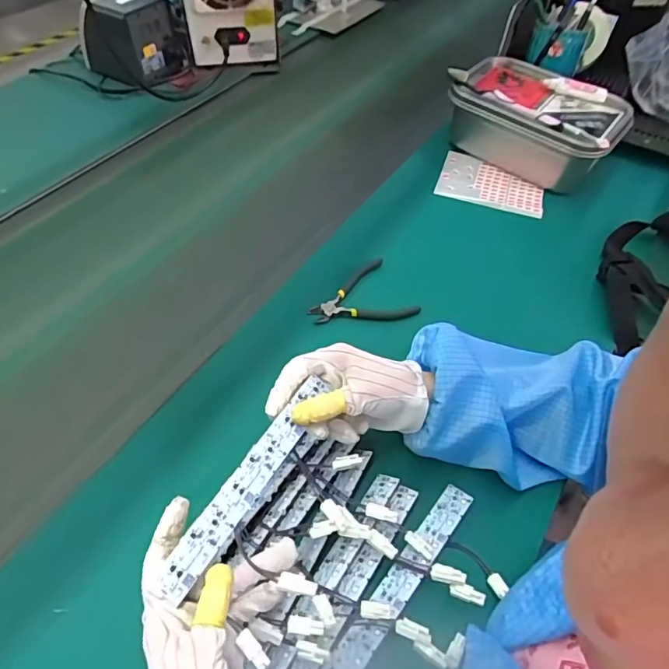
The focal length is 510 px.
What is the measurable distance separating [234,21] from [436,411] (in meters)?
0.829

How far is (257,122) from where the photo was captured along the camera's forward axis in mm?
894

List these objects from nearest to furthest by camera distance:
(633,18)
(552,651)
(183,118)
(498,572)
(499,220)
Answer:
(552,651) → (498,572) → (499,220) → (183,118) → (633,18)

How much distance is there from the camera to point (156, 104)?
0.839m

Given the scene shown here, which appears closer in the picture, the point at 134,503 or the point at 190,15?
the point at 134,503

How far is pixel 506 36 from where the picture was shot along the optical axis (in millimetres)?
872

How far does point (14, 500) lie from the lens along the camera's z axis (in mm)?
454

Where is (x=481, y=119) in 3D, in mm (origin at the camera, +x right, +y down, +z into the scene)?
(221, -322, 758)

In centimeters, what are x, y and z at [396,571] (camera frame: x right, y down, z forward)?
(5.0, 19.2, 41.0)

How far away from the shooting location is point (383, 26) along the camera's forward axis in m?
1.196

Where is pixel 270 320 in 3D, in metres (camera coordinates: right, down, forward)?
(-0.070, -0.016, 0.554)

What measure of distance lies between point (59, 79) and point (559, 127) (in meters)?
0.871

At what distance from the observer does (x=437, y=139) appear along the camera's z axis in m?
0.834

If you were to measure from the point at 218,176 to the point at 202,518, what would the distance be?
23.13 inches

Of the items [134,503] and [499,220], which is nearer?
[134,503]

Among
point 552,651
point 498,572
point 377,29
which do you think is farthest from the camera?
point 377,29

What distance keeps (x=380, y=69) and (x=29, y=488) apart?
3.389 ft

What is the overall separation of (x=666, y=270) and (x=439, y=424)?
1.574 ft

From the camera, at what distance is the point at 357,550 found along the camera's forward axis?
41.2 cm

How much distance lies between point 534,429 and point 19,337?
1.805ft

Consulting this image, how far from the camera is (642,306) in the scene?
0.605 meters

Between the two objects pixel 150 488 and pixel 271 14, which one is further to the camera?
pixel 271 14

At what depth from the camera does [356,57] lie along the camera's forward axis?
3.618 ft
